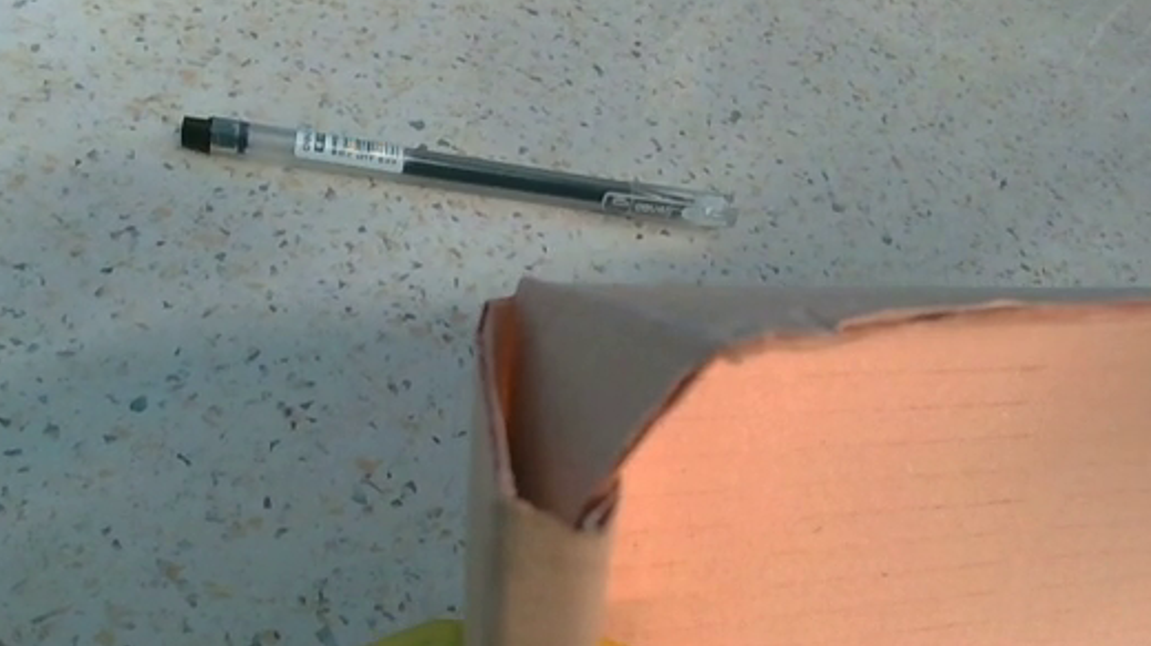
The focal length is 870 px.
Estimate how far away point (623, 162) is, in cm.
24.7
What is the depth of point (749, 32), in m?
0.31
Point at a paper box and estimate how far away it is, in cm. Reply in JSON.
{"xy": [895, 514], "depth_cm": 9.5}
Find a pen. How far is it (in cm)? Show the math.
Location: (286, 144)
Endpoints: (183, 128), (732, 212)
Apparent span = √((732 − 183)² + (212 − 128)²) = 555 px
True span ≈ 14.2 cm
Distance from the camera = focal length × true span / apparent span = 870 × 14.2 / 555 = 22.3 cm
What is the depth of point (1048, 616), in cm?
10.6
